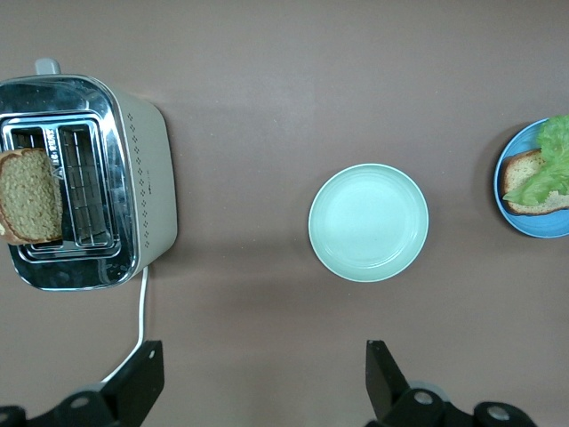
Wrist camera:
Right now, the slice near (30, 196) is 14.2 in from the gripper tips.
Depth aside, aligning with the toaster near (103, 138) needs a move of 7.7 in left and 5.2 in up.
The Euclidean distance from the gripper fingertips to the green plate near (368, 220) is 17.6 in.
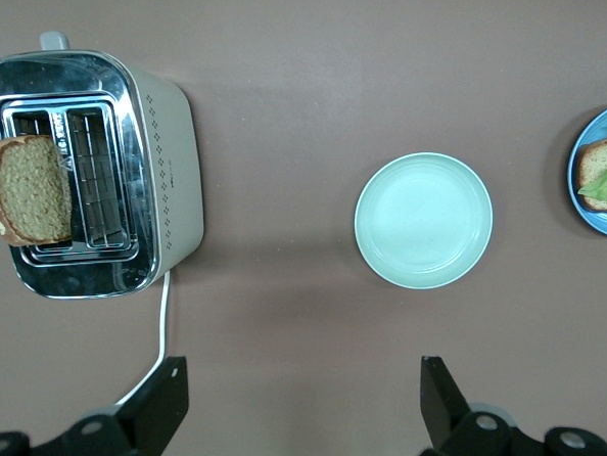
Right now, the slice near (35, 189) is 14.3 in from the gripper tips.
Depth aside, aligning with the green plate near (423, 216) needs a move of 5.8 in right and 0.9 in up.
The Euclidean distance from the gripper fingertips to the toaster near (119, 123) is 13.0 in.
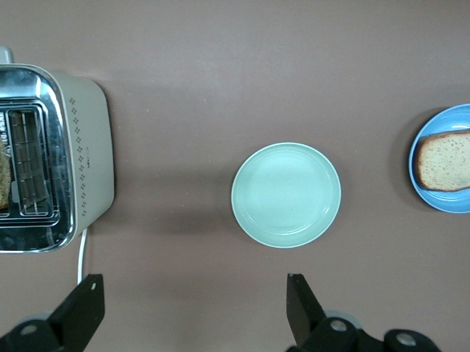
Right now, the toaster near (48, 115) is 12.7 in from the gripper tips.
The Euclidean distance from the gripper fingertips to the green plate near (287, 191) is 17.3 in.
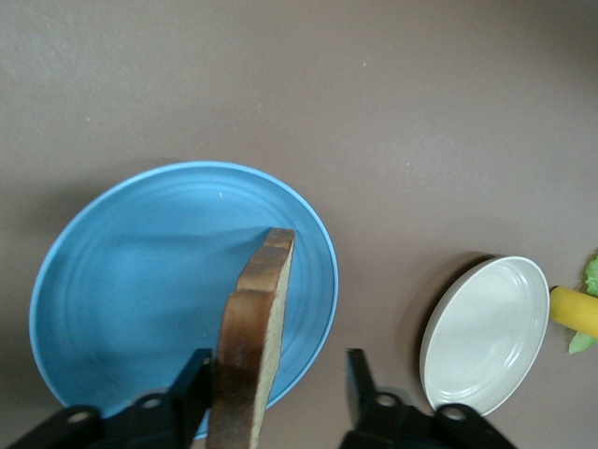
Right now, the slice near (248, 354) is 1.0 in from the gripper tips.
